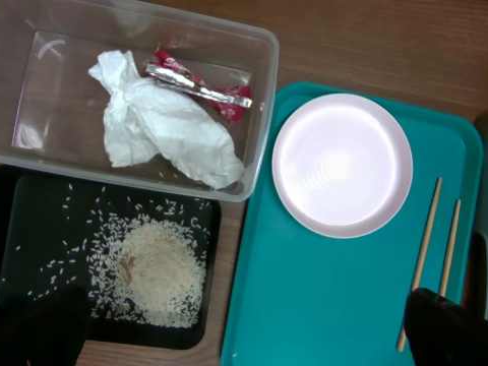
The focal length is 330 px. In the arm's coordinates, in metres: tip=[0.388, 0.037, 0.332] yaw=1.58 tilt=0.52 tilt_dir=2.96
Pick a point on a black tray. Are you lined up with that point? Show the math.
Black tray: pixel (39, 227)
Where the gripper would land: (221, 224)
Offset right in the picture ~ -0.226 m
Offset up in the picture ~ -0.005 m
Picture right, in the arm's axes = (cos(yaw), sin(yaw)) = (cos(1.58), sin(1.58)) = (-0.009, 1.000)
Picture up, in the arm's axes = (-sin(yaw), cos(yaw)) = (-1.000, -0.009)
Move = offset right * picture right + offset up * picture up = -0.226 * (-0.009, 1.000) + (-0.005) * (-1.000, -0.009) = (0.007, -0.226) m
Target = tip + move = (0.388, 0.037) + (0.007, -0.226) = (0.395, -0.189) m
Distance to move = sqrt(0.007**2 + (-0.226)**2) = 0.226 m
Lined up (within 0.02 m)? 0.226 >= 0.02, so no
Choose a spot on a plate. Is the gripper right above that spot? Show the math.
Plate: pixel (342, 150)
Where the gripper would land: (221, 224)
Offset right in the picture ~ 0.160 m
Offset up in the picture ~ 0.100 m
Picture right, in the arm's axes = (cos(yaw), sin(yaw)) = (cos(1.58), sin(1.58)) = (-0.009, 1.000)
Picture up, in the arm's axes = (-sin(yaw), cos(yaw)) = (-1.000, -0.009)
Move = offset right * picture right + offset up * picture up = 0.160 * (-0.009, 1.000) + 0.100 * (-1.000, -0.009) = (-0.101, 0.159) m
Target = tip + move = (0.388, 0.037) + (-0.101, 0.159) = (0.287, 0.196) m
Distance to move = sqrt((-0.101)**2 + 0.159**2) = 0.188 m
Lined up (within 0.02 m)? 0.188 >= 0.02, so no
